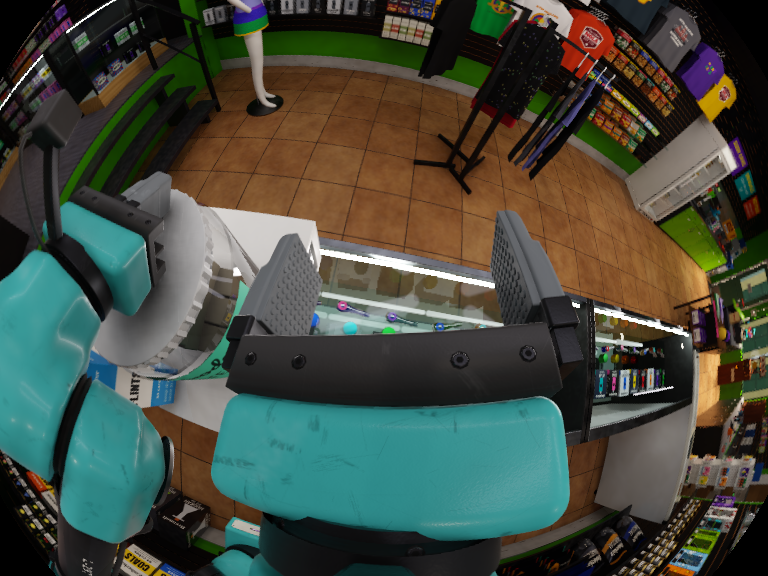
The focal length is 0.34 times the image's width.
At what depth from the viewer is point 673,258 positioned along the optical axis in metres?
2.554

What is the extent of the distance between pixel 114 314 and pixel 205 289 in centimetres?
10.6

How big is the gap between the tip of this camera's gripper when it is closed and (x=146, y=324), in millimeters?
209

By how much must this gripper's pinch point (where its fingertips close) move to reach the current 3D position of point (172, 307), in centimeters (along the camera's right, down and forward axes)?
(-17.5, 3.5, 3.1)

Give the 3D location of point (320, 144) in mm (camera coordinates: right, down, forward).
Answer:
(-512, -1157, 1862)

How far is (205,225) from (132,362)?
13.6cm

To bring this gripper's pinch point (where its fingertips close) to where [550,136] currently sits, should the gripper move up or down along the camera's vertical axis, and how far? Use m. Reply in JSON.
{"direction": "up", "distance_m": 0.758}

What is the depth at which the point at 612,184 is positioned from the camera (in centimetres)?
256.2

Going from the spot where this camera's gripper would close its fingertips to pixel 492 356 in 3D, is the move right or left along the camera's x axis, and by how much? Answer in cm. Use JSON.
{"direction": "right", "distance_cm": 2.0}

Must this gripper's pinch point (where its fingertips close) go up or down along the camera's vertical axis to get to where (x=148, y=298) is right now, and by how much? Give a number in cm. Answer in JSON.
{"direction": "down", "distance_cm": 2.8}

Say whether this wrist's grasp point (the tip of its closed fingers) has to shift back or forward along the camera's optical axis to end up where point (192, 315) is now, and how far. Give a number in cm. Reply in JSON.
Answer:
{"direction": "forward", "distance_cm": 4.3}

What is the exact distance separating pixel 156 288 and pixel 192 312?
0.140 ft

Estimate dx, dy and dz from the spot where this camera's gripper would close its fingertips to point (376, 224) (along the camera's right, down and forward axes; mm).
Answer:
(-57, -404, 1587)

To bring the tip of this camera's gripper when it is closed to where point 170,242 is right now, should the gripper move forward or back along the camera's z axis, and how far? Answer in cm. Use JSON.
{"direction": "forward", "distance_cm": 4.5}

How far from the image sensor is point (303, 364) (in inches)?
2.68

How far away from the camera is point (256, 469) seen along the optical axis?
0.049 metres

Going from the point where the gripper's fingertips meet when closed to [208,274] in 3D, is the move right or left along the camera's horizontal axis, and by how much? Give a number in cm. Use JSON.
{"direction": "left", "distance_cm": 15.1}

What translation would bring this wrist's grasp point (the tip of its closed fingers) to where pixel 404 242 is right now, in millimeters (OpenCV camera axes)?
(128, -280, 1581)

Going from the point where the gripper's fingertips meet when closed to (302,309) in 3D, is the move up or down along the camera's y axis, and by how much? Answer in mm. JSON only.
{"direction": "down", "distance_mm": 30}

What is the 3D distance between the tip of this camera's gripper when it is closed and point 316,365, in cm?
7.9
